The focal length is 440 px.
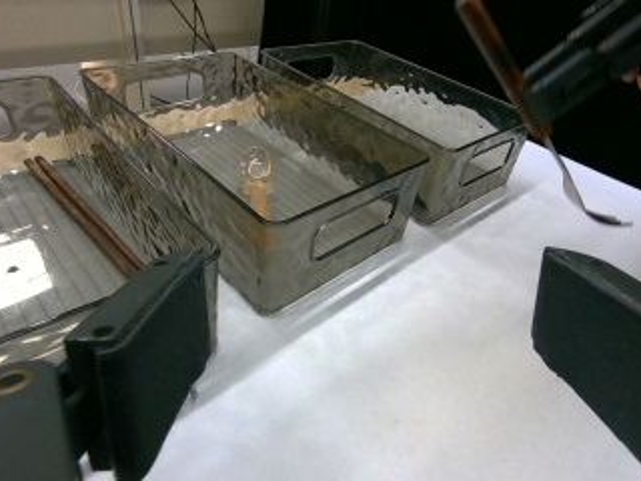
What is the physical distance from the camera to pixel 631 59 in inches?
8.67

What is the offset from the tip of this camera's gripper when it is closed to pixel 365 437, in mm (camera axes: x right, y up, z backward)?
(10, -96, -114)

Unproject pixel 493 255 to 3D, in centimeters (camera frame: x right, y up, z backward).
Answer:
(14.8, -1.3, -36.4)

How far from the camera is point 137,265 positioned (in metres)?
0.295

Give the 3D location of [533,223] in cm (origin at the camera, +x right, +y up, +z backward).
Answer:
(20.6, 1.6, -41.0)

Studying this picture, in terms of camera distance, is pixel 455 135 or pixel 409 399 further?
pixel 455 135

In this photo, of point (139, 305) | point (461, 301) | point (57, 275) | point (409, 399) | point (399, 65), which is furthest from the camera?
point (399, 65)

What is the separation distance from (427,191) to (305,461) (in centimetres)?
23.8

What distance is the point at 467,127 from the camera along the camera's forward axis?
477 millimetres

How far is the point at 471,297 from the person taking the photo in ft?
1.048

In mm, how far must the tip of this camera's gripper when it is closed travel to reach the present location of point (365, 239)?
203

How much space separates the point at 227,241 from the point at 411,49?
1.206 m

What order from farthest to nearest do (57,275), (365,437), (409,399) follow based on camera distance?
(57,275)
(409,399)
(365,437)

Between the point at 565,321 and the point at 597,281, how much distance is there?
11 millimetres

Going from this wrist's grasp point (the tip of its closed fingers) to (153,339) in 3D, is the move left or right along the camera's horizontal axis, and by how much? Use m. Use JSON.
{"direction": "left", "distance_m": 0.042}

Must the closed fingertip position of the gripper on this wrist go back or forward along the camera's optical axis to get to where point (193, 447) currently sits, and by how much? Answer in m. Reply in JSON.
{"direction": "forward", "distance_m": 0.101}

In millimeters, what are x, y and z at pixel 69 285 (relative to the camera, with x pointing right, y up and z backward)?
(-159, -29, -282)

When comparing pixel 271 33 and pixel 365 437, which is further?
pixel 271 33

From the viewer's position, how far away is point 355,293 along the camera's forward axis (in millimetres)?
310

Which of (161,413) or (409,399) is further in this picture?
(409,399)

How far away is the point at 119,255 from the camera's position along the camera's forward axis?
30.0 centimetres

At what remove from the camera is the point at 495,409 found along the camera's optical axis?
9.75 inches

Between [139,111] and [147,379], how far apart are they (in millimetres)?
407

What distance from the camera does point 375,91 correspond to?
563mm

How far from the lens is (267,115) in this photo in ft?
1.505

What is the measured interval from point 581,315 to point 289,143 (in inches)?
15.44
